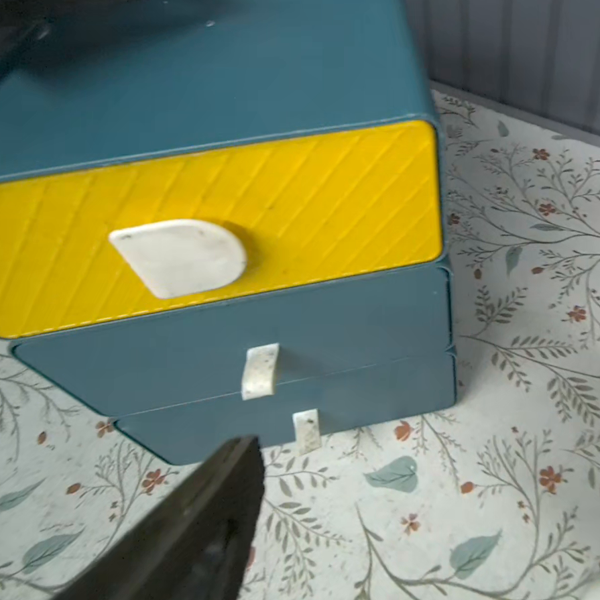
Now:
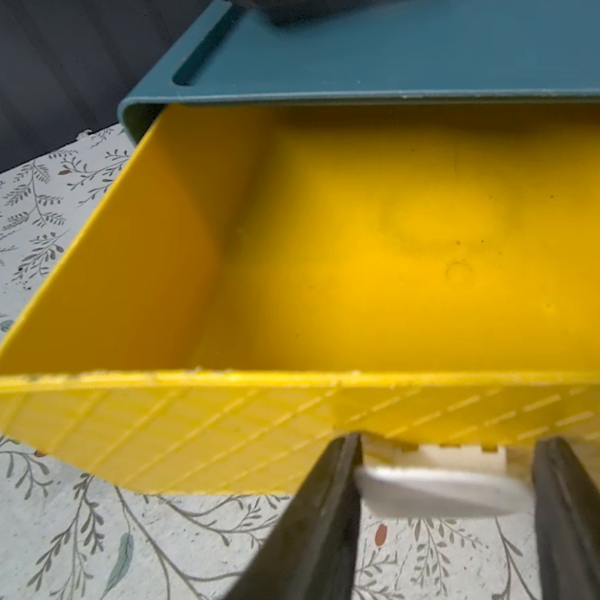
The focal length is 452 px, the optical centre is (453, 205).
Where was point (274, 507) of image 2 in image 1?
hidden
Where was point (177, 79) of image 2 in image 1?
out of view
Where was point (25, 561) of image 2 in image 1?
out of view
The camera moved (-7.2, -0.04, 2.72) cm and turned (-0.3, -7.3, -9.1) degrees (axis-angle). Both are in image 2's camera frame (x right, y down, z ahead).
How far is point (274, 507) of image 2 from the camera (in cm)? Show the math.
Match in image 1: hidden, so can't triangulate
Depth: about 25.3 cm
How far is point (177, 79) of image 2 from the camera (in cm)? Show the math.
Match in image 1: out of view, so can't triangulate
Depth: about 13.4 cm
